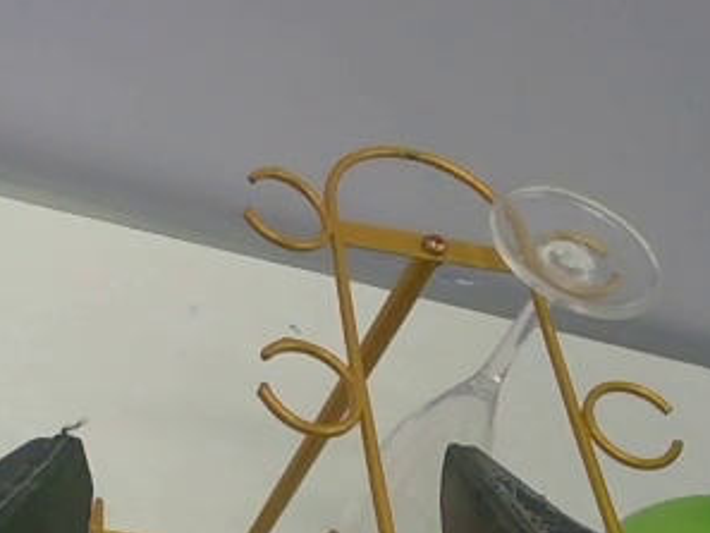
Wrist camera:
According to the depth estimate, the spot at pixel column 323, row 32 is 69.4 centimeters from the camera.
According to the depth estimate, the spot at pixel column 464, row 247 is 34.7 centimeters from the camera.
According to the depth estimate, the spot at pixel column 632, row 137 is 77.9 centimeters from the camera.
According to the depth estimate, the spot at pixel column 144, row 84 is 71.5 centimeters from the camera.
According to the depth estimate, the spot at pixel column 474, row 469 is 12.6 centimeters from the camera.
